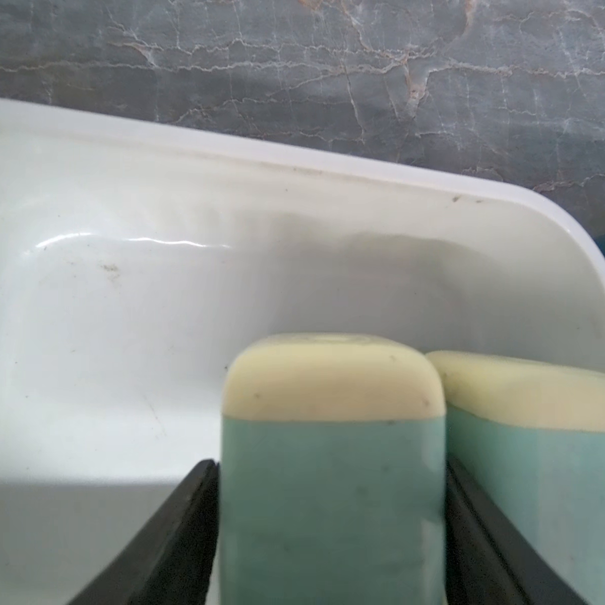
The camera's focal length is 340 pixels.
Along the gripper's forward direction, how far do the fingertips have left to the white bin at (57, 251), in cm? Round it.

7 cm

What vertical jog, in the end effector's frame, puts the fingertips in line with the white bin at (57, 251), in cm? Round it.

4 cm up

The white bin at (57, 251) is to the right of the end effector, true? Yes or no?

No

